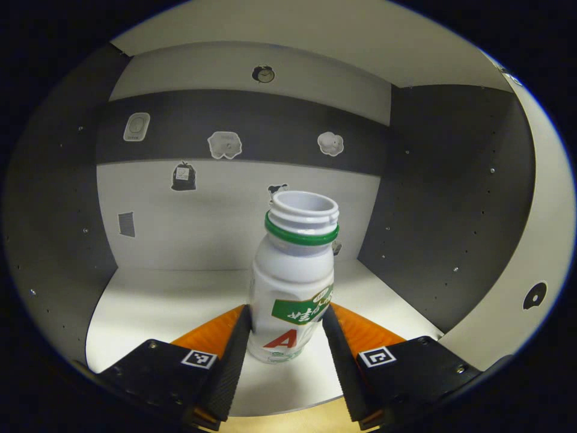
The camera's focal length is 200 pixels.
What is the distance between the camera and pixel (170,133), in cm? Maybe 19.1 cm.
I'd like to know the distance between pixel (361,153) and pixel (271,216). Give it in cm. Straight line: 27.0 cm.
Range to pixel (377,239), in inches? Somewhere near 13.4 in.
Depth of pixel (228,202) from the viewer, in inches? Depth: 10.3 in.
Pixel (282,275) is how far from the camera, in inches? Roughly 3.3 in from the viewpoint.
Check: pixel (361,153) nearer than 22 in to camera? Yes
